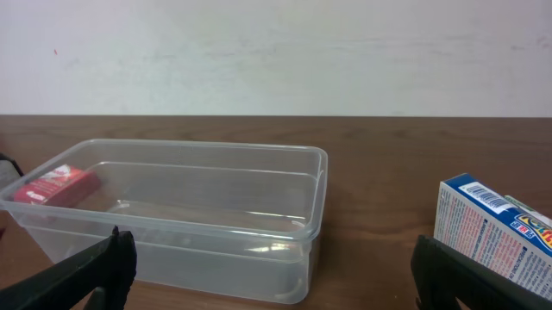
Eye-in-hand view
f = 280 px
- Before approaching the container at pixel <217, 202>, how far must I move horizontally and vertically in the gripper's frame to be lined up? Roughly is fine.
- left by 0.07m, then down by 0.14m
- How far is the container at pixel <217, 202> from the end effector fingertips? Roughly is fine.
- roughly 0.28m
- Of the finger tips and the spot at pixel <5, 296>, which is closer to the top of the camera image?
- the finger tips
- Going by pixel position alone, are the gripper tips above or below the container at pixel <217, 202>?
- below
